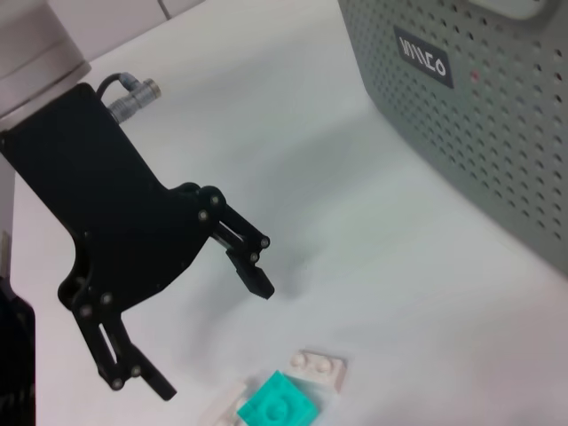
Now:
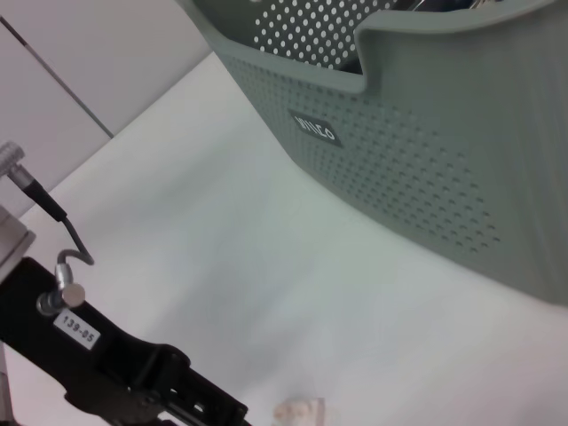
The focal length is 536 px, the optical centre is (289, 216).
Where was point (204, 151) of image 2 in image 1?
[268, 57]
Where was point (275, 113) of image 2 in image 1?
[373, 29]
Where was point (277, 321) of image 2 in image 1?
[312, 262]
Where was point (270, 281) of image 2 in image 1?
[313, 217]
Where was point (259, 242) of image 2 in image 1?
[309, 172]
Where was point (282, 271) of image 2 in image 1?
[329, 210]
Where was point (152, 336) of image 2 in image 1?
hidden
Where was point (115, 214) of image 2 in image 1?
[159, 101]
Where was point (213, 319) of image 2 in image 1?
hidden
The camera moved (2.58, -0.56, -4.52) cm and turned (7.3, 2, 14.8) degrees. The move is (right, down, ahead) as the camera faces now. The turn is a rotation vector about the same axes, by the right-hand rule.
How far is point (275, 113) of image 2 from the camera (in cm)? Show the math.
Same point in image 1: (373, 29)
Lens distortion: small
Corrected for the turn = (373, 29) rotated by (-7.3, -2, -14.8) degrees = (311, 90)
Parallax in x = 311 - 275 = 36 px
Pixels from centre = 311 - 289 = 22 px
Depth = (focal length × move right - pixels from centre × move ahead) / parallax = (536 × 2.58 - 22 × (-4.52)) / 36 = (1382.88 - (-99.44)) / 36 = 1482.32 / 36 = 41.2 cm
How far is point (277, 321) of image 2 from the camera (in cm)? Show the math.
Same point in image 1: (312, 262)
Lens distortion: small
Corrected for the turn = (312, 262) rotated by (-7.3, -2, -14.8) degrees = (314, 326)
Parallax in x = 314 - 277 = 37 px
Pixels from centre = 314 - 289 = 25 px
Depth = (focal length × move right - pixels from centre × move ahead) / parallax = (536 × 2.58 - 25 × (-4.52)) / 37 = (1382.88 - (-113)) / 37 = 1495.88 / 37 = 40.4 cm
